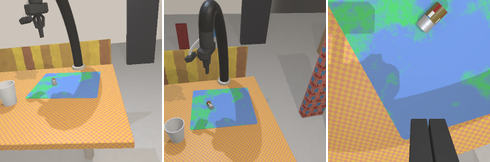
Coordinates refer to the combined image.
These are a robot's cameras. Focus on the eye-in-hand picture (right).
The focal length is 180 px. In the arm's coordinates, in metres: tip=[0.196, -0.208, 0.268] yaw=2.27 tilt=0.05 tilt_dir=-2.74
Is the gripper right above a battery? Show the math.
Battery: pixel (432, 17)
Going straight down, the gripper lands at: (410, 23)
Offset right in the image ≈ 0.036 m
Offset up in the image ≈ 0.015 m
Image right, in the arm's axes = (cos(yaw), sin(yaw)) = (cos(2.27), sin(2.27)) = (-0.644, 0.765)
Image up, in the arm's axes = (-sin(yaw), cos(yaw)) = (-0.765, -0.644)
Move = offset right × image right + offset up × image up = 0.036 × (-0.644, 0.765) + 0.015 × (-0.765, -0.644) = (-0.035, 0.018) m
Target = tip + move = (0.196, -0.208) + (-0.035, 0.018) = (0.161, -0.190) m
Distance to move = √((-0.035)² + 0.018²) = 0.039 m
Lined up (within 0.02 m)? 0.039 ≥ 0.02, so no
